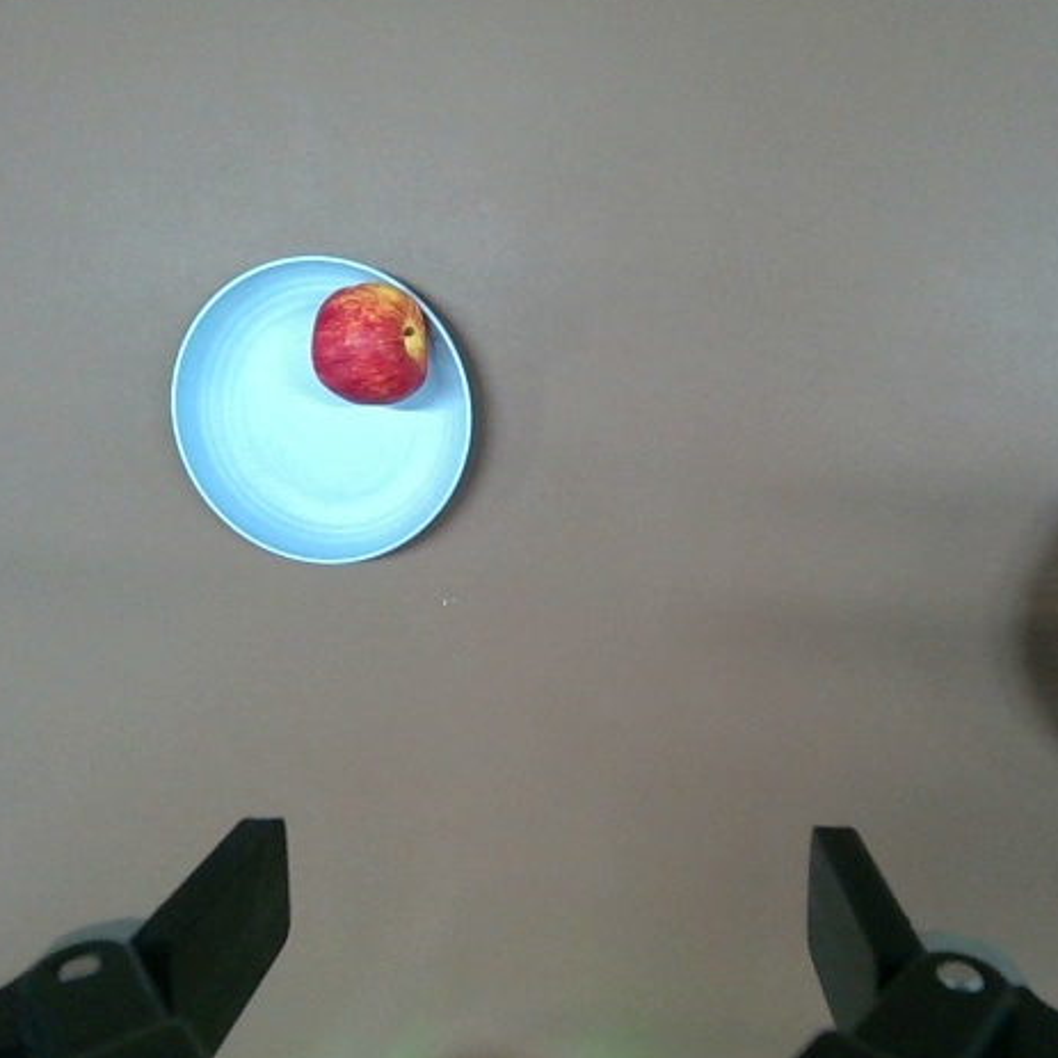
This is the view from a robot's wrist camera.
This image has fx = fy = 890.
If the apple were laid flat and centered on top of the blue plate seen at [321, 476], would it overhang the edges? No
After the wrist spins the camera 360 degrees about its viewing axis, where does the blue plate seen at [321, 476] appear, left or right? Left
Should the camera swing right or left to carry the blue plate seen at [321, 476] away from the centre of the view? Right
